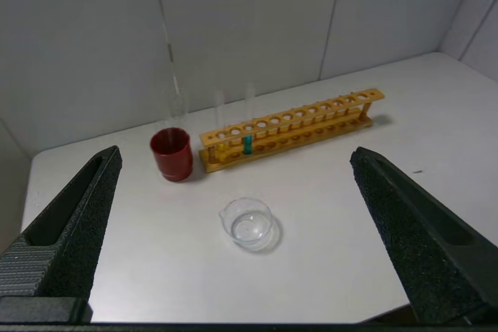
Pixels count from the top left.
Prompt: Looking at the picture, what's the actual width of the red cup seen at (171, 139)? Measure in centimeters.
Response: 7.3 cm

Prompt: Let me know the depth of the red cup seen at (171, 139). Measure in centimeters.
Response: 62.3 cm

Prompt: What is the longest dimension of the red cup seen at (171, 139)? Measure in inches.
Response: 4.4 in

